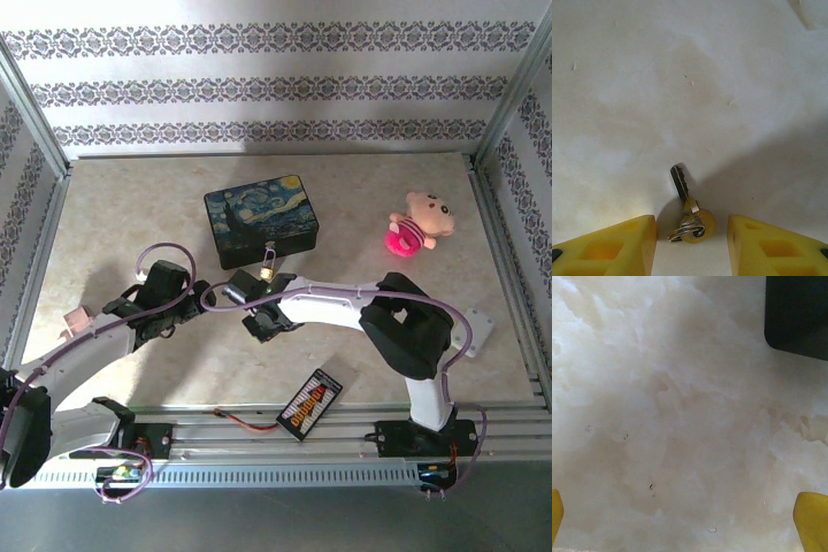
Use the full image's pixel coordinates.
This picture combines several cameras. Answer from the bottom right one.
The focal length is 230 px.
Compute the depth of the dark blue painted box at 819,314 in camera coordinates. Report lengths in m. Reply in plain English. The dark blue painted box at 819,314 appears at a camera distance of 0.151 m.
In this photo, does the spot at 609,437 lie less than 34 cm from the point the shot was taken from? yes
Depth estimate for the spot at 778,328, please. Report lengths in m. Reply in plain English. Relative to the camera, the spot at 778,328 sits at a depth of 0.180 m.
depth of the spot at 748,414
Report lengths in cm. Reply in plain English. Along the camera's viewing axis, the spot at 748,414 is 18.4 cm out.
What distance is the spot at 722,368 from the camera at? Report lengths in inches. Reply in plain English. The distance between the lens and the spot at 722,368 is 6.9 in.
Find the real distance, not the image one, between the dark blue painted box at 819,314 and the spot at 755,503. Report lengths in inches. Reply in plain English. The distance of the dark blue painted box at 819,314 from the spot at 755,503 is about 5.5 in.
